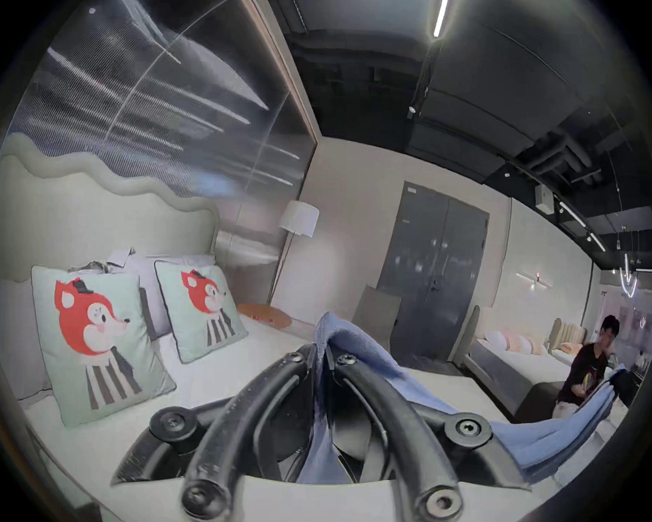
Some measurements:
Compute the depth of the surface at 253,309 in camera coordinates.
1.64m
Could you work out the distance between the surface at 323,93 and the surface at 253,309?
3.53m
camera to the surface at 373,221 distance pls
2.56m
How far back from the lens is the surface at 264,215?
1.95m
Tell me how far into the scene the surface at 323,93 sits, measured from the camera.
2.67m
